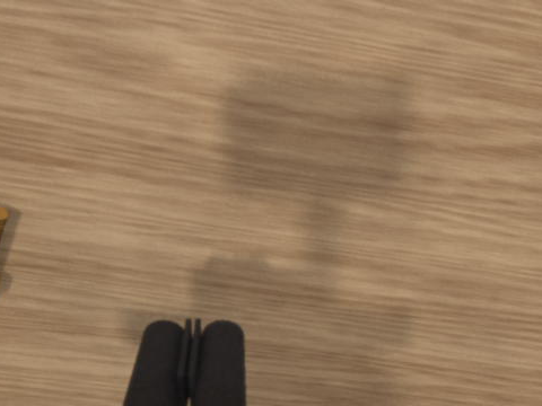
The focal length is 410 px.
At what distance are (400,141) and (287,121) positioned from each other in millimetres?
46

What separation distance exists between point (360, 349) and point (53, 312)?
150 mm

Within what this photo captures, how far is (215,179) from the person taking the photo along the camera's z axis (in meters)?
0.165

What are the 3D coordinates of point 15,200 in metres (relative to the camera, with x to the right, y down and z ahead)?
(-0.105, -0.001, 0.161)

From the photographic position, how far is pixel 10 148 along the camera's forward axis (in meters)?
0.152

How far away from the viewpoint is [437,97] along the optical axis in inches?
6.28

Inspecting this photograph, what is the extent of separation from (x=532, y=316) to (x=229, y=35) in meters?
0.193

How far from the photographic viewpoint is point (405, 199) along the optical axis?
17.6 cm

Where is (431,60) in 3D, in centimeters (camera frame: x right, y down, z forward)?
(5.8, -5.2, 15.4)

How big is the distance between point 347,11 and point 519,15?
0.061 m

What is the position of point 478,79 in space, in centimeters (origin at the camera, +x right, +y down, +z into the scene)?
(7.6, -4.6, 15.8)

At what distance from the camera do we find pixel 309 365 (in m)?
0.212

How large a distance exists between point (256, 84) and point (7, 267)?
0.442 ft

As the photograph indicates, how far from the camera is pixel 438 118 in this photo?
0.163 meters

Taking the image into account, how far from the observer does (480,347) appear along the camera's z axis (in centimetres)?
21.6

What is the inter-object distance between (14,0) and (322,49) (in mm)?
106

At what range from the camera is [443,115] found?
0.163 meters

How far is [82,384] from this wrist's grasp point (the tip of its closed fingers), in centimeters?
13.8

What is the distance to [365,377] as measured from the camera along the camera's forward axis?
219 mm
